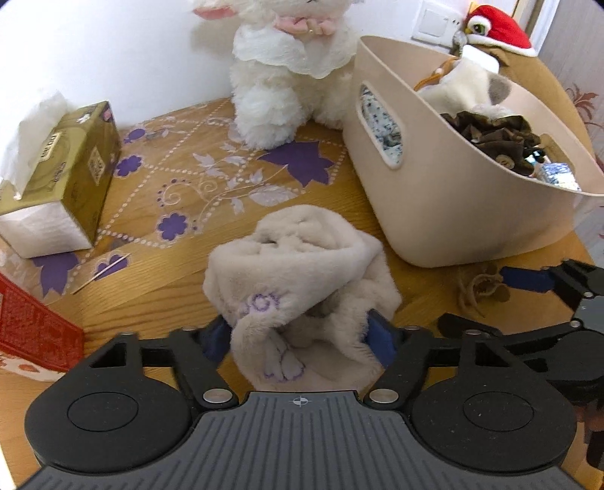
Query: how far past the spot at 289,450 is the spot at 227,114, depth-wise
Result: 25.4 cm
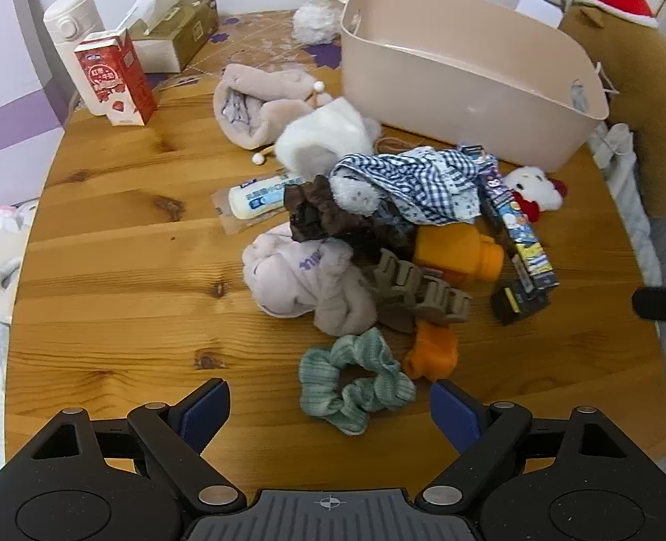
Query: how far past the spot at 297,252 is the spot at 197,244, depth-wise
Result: 6.1 cm
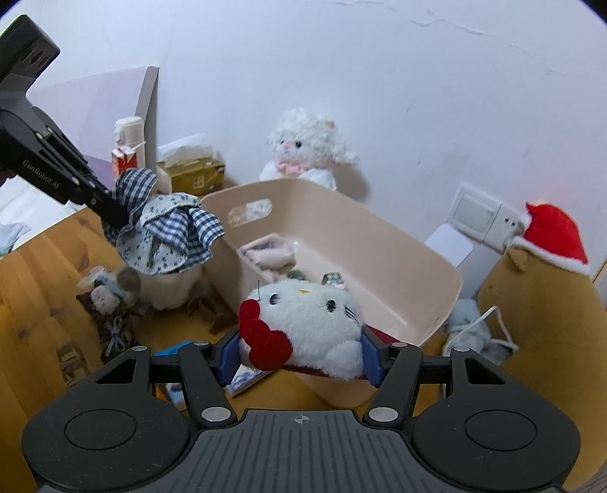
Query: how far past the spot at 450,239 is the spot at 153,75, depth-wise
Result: 19.8 cm
